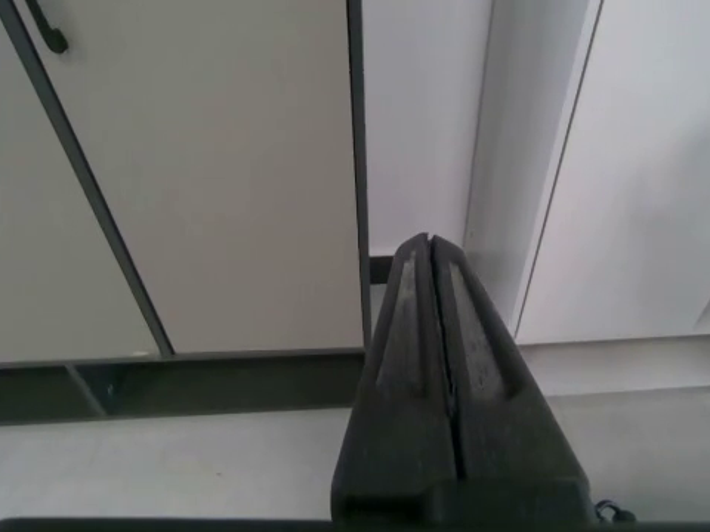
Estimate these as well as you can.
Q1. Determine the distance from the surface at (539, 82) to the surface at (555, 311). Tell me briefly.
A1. Close to 26.2 cm.

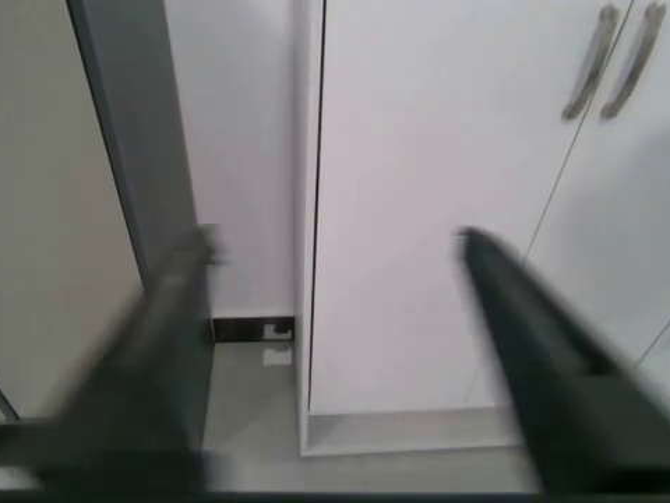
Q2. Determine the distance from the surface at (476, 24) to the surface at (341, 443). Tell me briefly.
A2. Close to 64.6 cm.

